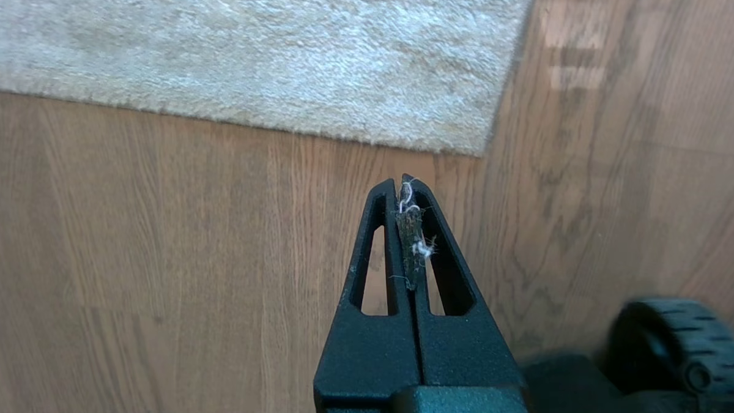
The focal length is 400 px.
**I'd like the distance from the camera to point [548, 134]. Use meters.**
It's about 0.421 meters away.

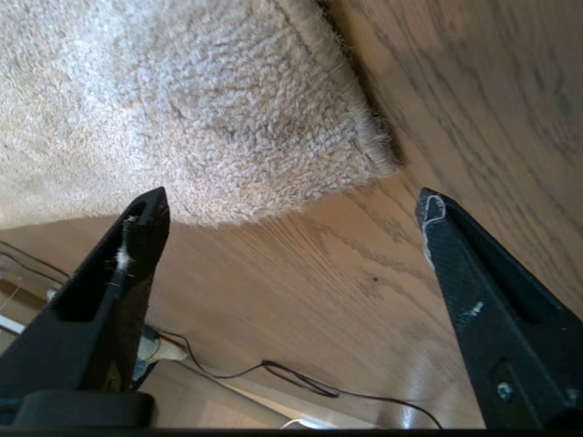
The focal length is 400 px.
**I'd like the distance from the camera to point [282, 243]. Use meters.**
It's about 0.335 meters away.

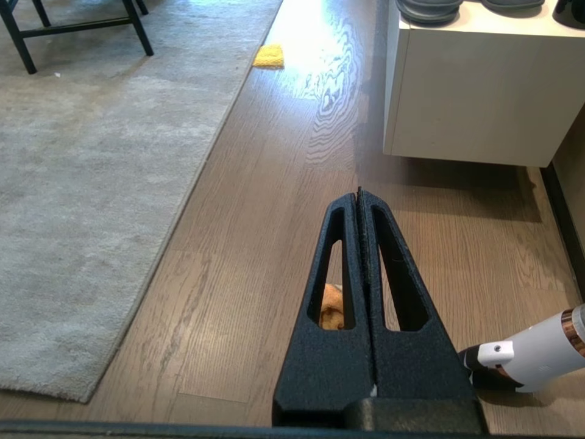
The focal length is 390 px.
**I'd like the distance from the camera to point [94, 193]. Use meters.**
It's about 1.031 meters away.

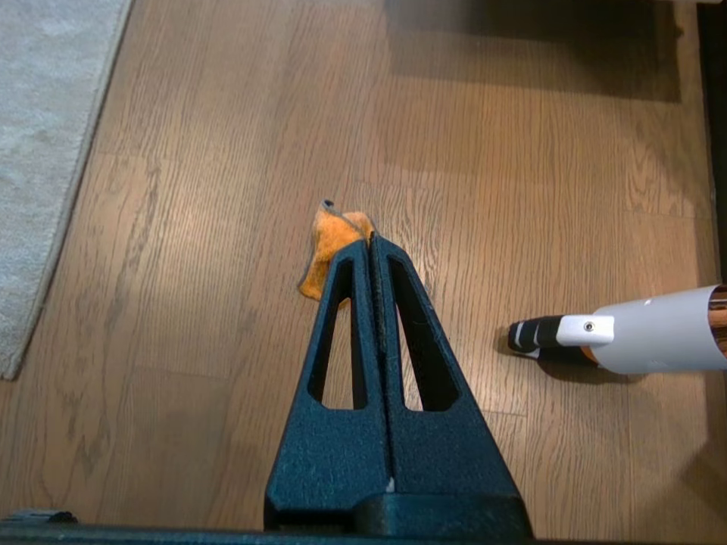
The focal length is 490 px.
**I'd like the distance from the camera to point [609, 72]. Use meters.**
It's about 0.781 meters away.

